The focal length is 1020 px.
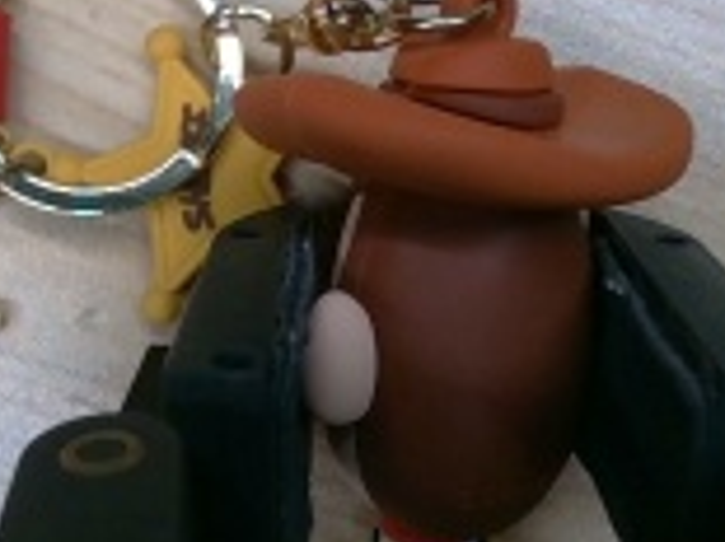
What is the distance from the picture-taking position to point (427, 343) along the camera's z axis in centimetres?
8.7

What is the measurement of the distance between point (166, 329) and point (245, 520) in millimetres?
37

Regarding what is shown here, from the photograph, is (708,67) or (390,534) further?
(708,67)

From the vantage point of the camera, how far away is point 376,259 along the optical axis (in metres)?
0.088

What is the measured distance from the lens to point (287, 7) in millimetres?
108

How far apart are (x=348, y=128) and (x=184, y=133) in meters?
0.031

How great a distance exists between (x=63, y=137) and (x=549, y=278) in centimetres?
5.4

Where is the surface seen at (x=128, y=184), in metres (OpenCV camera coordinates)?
(-0.024, -0.009, 0.106)

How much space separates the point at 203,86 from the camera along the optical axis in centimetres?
10.7

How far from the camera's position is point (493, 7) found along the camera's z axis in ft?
0.277

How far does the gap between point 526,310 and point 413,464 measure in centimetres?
1.7

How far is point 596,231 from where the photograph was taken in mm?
95

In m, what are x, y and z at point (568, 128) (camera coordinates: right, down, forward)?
(0.017, -0.012, 0.082)

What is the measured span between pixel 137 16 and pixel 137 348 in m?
0.035

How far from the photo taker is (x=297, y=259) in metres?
0.089

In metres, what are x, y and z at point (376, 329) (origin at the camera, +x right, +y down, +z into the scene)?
(0.001, 0.005, 0.088)

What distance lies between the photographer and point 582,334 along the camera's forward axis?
91 millimetres

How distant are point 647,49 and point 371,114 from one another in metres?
0.045

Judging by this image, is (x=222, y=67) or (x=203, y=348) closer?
(x=203, y=348)

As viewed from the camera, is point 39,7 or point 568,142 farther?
point 39,7

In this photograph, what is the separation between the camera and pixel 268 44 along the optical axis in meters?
0.108
